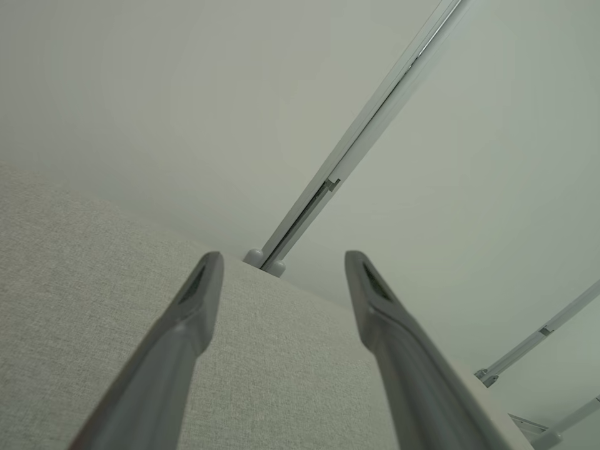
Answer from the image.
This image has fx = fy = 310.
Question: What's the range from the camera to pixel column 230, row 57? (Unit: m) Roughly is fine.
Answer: 0.60 m

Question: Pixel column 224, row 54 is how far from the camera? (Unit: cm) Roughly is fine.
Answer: 59 cm

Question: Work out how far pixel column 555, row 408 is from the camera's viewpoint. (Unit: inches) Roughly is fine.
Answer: 53 in

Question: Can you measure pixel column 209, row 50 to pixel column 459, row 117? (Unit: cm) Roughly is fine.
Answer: 56 cm

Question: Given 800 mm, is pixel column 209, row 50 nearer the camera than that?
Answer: yes

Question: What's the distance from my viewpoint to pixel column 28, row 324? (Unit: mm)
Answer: 196 mm

